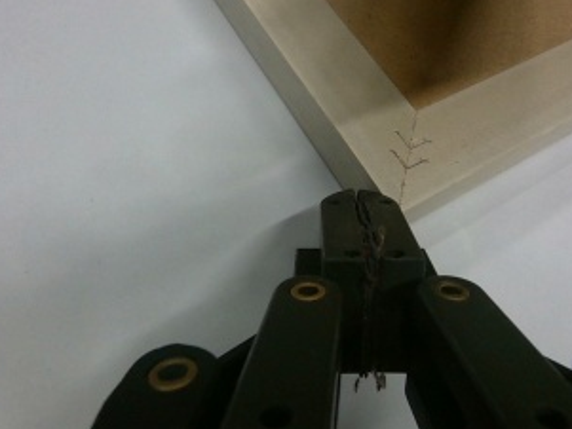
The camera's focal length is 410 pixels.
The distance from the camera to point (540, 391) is 4.9 cm.
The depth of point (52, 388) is 10.7 cm.
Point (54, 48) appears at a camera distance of 15.2 cm.
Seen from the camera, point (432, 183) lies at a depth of 12.4 cm.
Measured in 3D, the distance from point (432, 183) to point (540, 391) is 8.2 cm.
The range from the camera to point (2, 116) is 14.0 cm.
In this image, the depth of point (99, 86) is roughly 14.6 cm.
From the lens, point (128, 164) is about 13.5 cm away.
